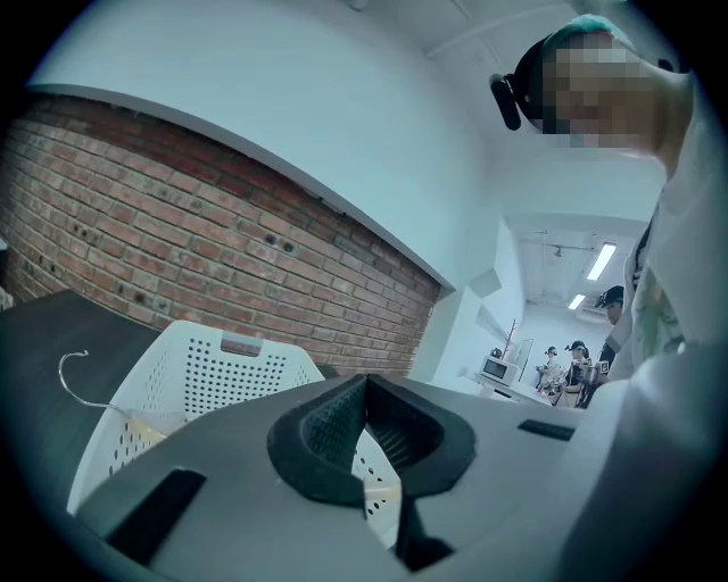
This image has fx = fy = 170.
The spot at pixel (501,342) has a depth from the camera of 102.7 inches.
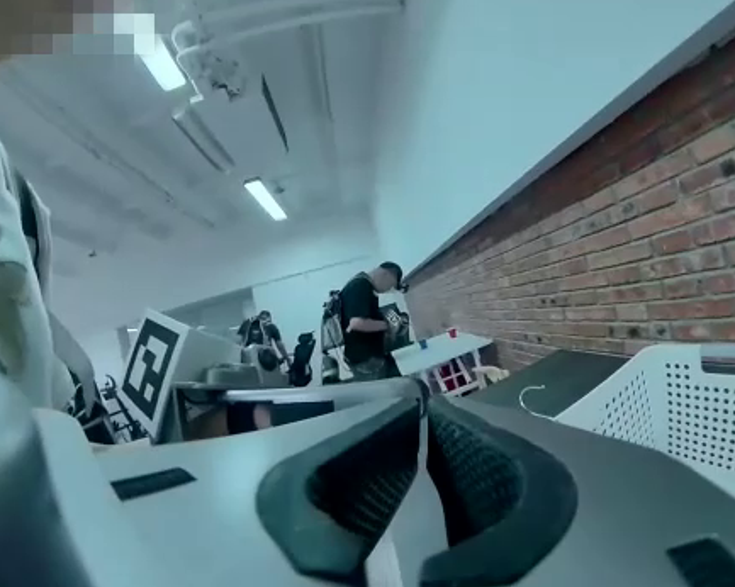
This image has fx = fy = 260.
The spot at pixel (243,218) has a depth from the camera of 169.4 inches.
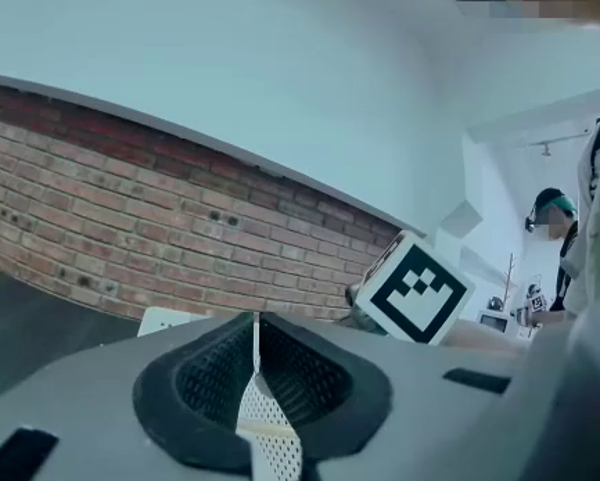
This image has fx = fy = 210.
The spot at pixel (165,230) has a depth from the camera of 24.4 inches.
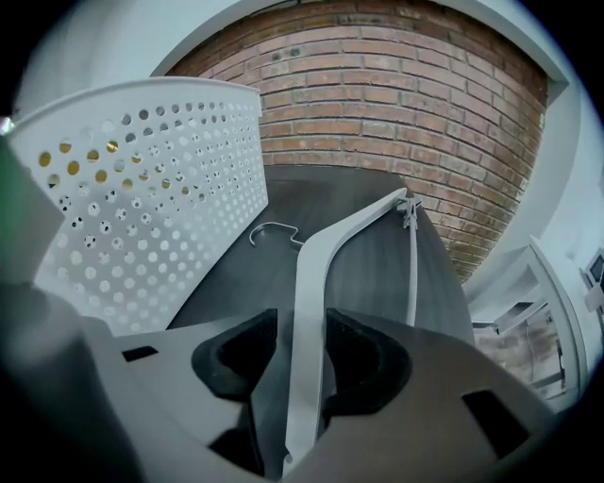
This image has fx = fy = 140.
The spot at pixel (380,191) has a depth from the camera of 12.8 inches.
